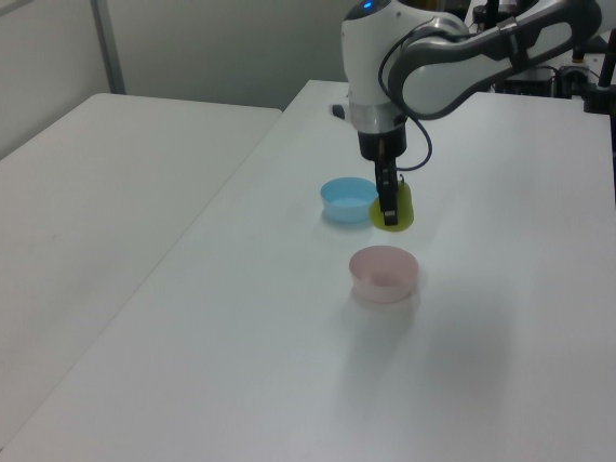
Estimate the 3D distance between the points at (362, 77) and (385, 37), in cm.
6.4
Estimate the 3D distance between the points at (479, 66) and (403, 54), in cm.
9.8
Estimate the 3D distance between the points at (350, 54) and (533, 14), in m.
0.248
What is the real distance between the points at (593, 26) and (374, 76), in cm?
28.4
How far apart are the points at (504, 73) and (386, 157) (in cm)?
24.4
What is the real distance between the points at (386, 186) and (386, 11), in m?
0.260
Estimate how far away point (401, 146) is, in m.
1.029
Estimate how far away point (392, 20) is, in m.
0.905
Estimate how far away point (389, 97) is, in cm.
96.4
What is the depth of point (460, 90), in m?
0.842
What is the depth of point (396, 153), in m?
1.028
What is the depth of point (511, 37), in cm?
79.8
